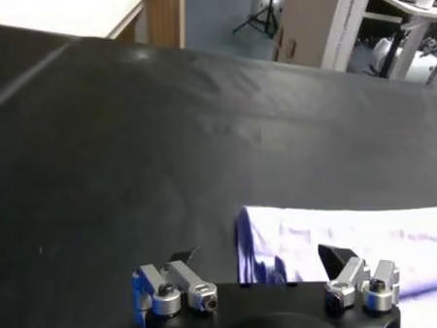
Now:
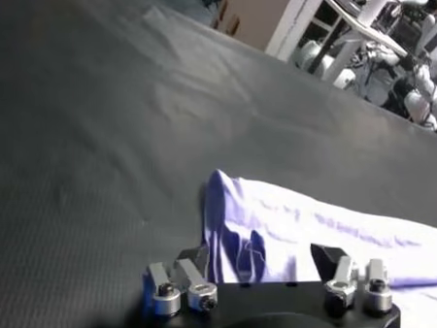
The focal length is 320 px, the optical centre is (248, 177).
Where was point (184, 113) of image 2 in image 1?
[224, 129]
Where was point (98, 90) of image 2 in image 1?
[159, 126]
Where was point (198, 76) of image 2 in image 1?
[236, 99]
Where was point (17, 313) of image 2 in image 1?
[114, 260]
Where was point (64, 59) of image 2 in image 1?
[136, 110]
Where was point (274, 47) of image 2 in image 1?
[329, 58]
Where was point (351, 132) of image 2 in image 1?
[391, 116]
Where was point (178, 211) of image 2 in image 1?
[216, 197]
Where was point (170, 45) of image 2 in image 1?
[213, 81]
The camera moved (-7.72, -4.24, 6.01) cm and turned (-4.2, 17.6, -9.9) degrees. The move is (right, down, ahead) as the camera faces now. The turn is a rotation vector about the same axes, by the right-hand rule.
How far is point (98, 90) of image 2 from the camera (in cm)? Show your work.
In image 1: (159, 126)
Lens distortion: small
With the camera's turn undone = (159, 126) rotated by (4.2, -17.6, 9.9) degrees = (52, 66)
Parallax in x = 52 - 98 = -46 px
Pixels from centre = 52 - 248 = -196 px
Depth = (focal length * move right - pixels from centre * move ahead) / parallax = (320 * (-7.72) - (-196) * 6.01) / (-46) = (-2470.4 - (-1177.96)) / (-46) = -1292.44 / (-46) = 28.1 cm
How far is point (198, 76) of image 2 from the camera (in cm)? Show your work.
In image 1: (236, 99)
Lens distortion: small
With the camera's turn undone = (236, 99) rotated by (4.2, -17.6, 9.9) degrees = (150, 59)
Parallax in x = 150 - 198 = -48 px
Pixels from centre = 150 - 248 = -98 px
Depth = (focal length * move right - pixels from centre * move ahead) / parallax = (320 * (-7.72) - (-98) * 6.01) / (-48) = (-2470.4 - (-588.98)) / (-48) = -1881.42 / (-48) = 39.2 cm
